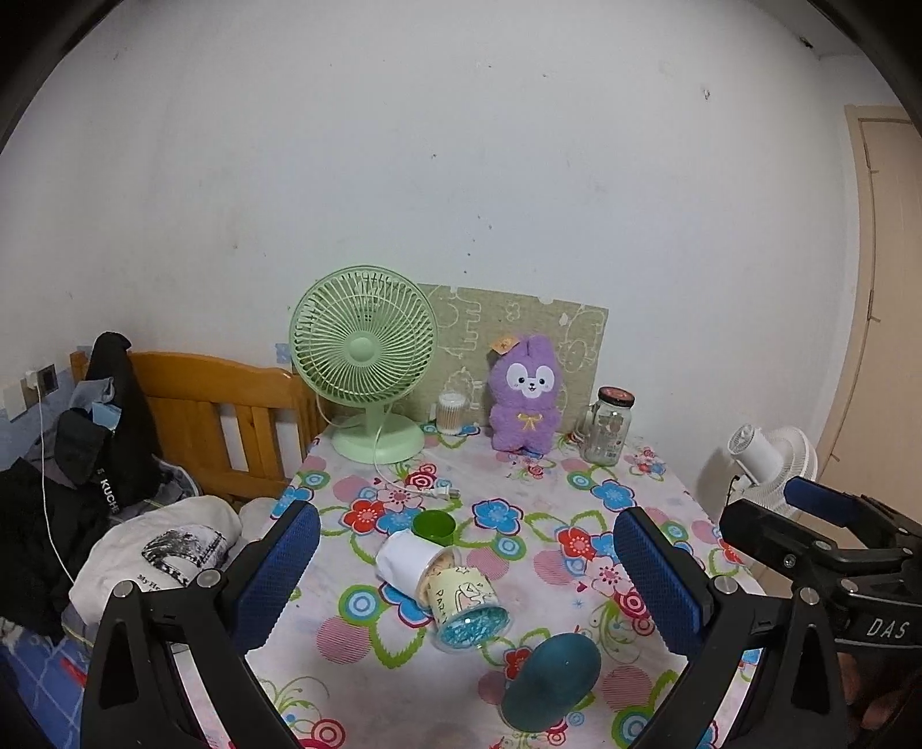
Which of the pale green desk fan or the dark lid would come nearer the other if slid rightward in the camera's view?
The pale green desk fan

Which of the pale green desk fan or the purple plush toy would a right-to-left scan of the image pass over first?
The purple plush toy

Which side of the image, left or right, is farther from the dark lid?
Left

